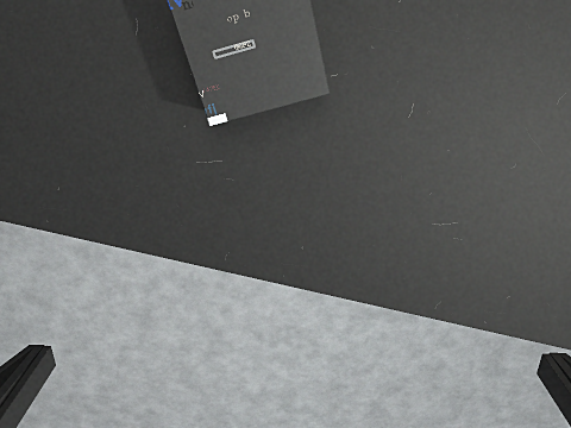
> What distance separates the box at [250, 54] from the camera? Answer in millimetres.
304 millimetres
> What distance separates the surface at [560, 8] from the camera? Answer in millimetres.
333 millimetres
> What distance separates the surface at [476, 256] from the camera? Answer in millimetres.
432 millimetres
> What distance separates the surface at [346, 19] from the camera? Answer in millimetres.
328 millimetres
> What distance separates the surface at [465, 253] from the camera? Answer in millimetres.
430 millimetres
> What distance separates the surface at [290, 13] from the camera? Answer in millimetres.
294 millimetres
